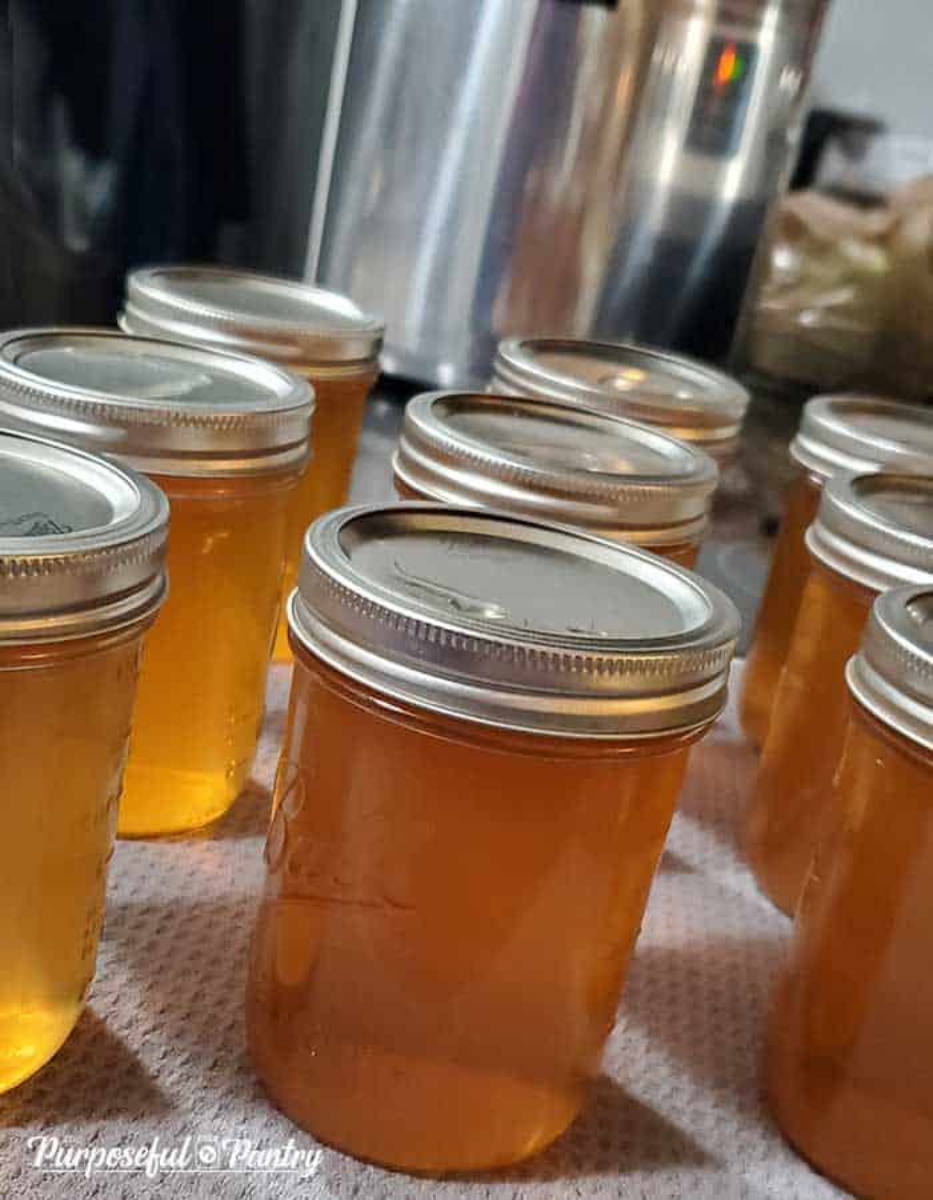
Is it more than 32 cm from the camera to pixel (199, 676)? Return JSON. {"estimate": true}
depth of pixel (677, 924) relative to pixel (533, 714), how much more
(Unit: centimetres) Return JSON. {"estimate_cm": 11.2}
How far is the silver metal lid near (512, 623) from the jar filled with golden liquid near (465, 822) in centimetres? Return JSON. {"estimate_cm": 3.4}
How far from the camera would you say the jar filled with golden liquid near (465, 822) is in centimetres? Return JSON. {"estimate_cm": 33.7}
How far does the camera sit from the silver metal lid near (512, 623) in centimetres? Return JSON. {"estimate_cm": 34.5}
